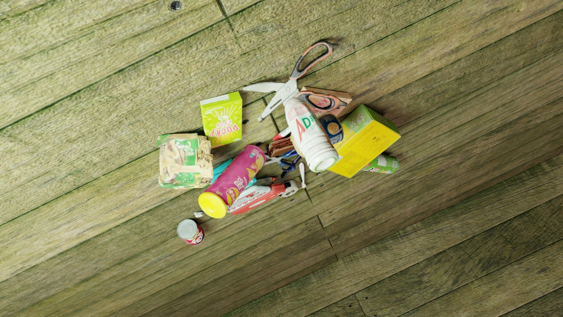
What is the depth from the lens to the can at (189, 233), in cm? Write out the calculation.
Opposite edges: (180, 222), (201, 242)
Actual span across the view ~ 9.4 cm
Apparent span = sqrt((201 - 180)**2 + (242 - 222)**2) = 29 px
Focal length ~ 400 px
Depth = focal length * actual span / apparent span = 400 * 9.4 / 29 = 129.7 cm
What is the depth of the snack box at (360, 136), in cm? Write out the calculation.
Opposite edges: (328, 169), (388, 119)
Actual span across the view ~ 22.8 cm
Apparent span = sqrt((388 - 328)**2 + (169 - 119)**2) = 78 px
Depth = focal length * actual span / apparent span = 400 * 22.8 / 78 = 116.9 cm
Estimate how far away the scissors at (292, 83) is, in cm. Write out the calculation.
Opposite edges: (258, 120), (336, 44)
Actual span across the view ~ 22.5 cm
Apparent span = sqrt((336 - 258)**2 + (120 - 44)**2) = 109 px
Depth = focal length * actual span / apparent span = 400 * 22.5 / 109 = 82.6 cm
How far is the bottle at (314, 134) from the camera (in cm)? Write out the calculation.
Opposite edges: (285, 101), (328, 168)
Actual span across the view ~ 17.3 cm
Apparent span = sqrt((328 - 285)**2 + (168 - 101)**2) = 80 px
Depth = focal length * actual span / apparent span = 400 * 17.3 / 80 = 86.5 cm
